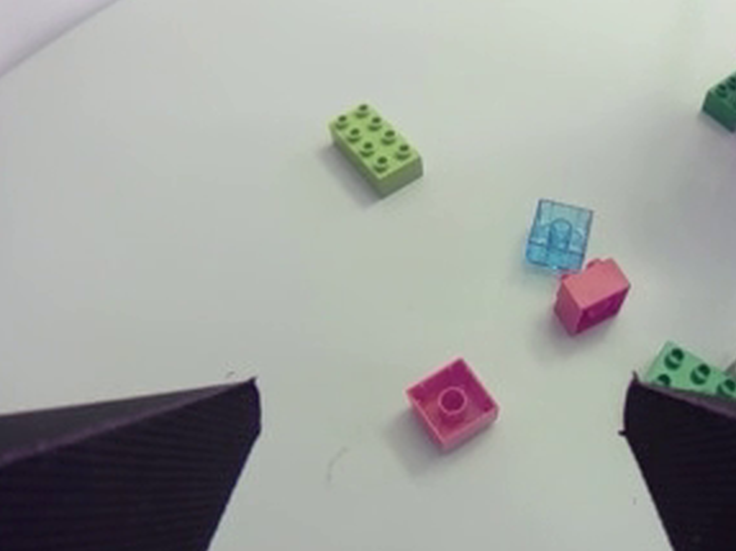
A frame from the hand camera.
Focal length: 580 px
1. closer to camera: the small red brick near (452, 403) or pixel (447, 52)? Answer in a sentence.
Of the two, the small red brick near (452, 403) and pixel (447, 52), the one nearest the camera is the small red brick near (452, 403).
